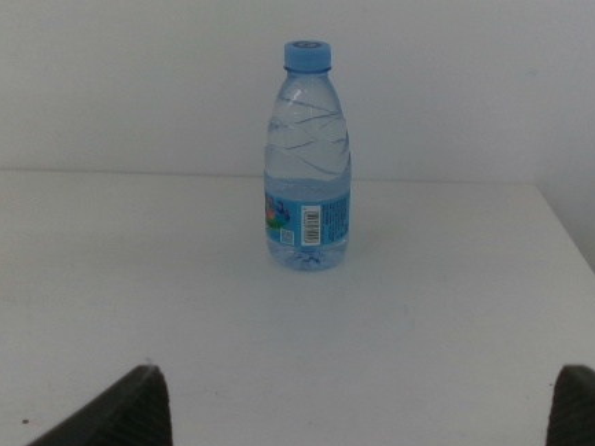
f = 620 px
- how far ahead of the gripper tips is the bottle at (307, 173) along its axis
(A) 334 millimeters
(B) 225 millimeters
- A
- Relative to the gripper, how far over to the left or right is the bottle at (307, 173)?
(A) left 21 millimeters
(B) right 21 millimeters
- A
